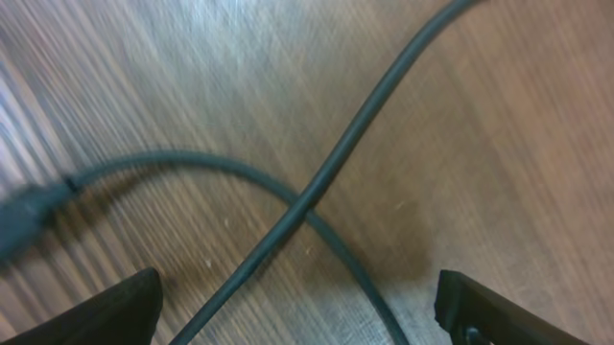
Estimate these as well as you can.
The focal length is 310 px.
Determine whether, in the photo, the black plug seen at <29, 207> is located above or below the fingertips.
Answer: Above
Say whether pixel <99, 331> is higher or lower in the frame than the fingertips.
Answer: Lower
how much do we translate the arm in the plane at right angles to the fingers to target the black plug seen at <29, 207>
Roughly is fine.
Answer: Left 0.08 metres and up 0.02 metres
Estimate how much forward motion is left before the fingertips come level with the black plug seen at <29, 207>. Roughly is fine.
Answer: 0.01 metres
